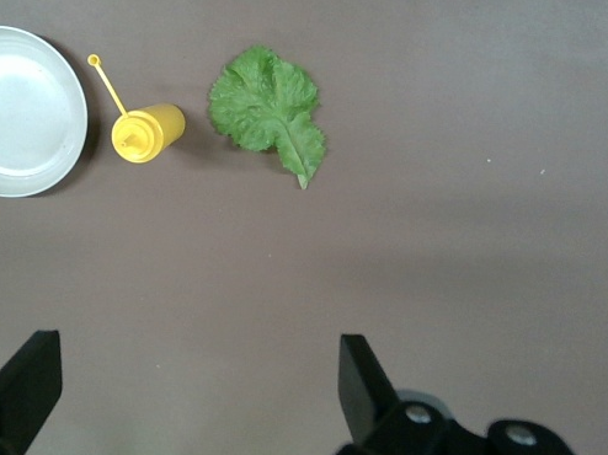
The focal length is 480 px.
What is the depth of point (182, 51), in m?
0.550
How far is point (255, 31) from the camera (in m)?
0.542
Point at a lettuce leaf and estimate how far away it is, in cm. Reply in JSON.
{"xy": [264, 96], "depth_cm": 54.4}
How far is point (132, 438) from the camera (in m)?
0.651
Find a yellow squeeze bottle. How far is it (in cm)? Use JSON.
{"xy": [143, 132], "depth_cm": 41.8}
